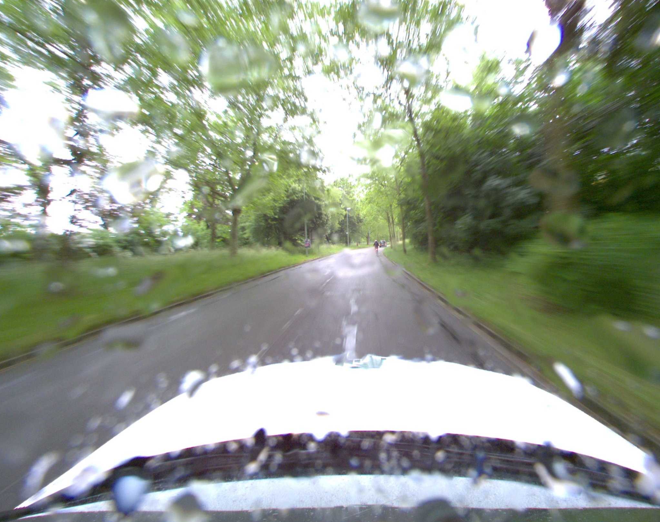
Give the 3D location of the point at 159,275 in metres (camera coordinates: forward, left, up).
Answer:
(13.41, 6.81, -0.52)

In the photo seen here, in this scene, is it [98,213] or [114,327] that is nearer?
[114,327]

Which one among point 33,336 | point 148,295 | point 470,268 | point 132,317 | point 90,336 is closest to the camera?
point 33,336

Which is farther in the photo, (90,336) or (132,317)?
(132,317)

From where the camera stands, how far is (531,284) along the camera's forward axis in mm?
5416

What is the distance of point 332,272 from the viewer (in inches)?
647

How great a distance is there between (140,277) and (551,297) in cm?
1323

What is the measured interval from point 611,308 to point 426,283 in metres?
5.74

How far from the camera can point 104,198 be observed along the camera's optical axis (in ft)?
102

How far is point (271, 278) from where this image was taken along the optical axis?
51.2 ft

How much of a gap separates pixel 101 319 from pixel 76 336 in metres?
0.94

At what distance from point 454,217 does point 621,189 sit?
9103 mm

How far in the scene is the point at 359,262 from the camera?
23.5m

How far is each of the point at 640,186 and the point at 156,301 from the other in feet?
53.9

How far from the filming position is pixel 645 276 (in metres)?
4.98

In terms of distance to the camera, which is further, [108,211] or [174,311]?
[108,211]

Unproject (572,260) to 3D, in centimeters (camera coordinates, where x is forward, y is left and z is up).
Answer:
(495, -413, 1)

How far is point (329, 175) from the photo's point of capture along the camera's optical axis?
1924 centimetres

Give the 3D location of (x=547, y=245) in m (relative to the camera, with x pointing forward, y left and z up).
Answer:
(5.12, -3.80, 0.26)

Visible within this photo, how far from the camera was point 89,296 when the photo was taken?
9.52 metres

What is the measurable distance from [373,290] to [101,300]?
7493 millimetres

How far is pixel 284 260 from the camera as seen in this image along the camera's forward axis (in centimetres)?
2659

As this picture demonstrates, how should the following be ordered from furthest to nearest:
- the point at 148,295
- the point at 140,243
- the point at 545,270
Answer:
the point at 140,243, the point at 148,295, the point at 545,270
